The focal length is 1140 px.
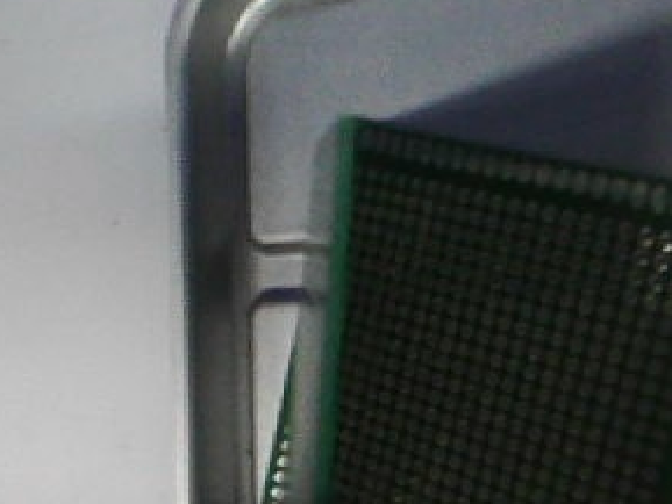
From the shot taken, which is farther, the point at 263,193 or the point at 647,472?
the point at 263,193

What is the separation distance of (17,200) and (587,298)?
0.390 ft

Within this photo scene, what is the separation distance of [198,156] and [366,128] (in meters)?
0.030

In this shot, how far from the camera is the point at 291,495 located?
17.0 cm

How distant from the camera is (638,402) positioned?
14.4 cm

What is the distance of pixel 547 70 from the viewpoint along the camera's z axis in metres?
0.154

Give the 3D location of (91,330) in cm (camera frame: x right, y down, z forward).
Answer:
(-4.5, 1.4, 20.6)

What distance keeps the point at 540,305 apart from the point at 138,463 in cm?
8.3

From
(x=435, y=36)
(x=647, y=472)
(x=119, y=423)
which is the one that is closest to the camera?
(x=647, y=472)

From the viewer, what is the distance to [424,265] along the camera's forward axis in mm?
161

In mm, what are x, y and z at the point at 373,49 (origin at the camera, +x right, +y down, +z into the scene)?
(5, -29, 170)

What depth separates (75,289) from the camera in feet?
0.686

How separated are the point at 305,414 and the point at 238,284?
31 mm

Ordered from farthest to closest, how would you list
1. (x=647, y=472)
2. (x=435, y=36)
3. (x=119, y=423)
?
(x=119, y=423) > (x=435, y=36) > (x=647, y=472)

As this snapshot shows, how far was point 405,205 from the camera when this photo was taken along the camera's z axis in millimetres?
163

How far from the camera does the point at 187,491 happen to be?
17.9 centimetres

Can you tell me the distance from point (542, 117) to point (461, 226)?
0.058 feet

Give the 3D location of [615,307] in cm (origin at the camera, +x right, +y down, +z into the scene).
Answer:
(3.4, 0.7, 14.6)

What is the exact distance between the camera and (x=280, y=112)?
0.179 metres

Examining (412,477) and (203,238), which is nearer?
(412,477)

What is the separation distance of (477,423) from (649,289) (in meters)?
0.029

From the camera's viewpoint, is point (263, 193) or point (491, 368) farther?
point (263, 193)

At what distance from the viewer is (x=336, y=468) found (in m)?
0.169
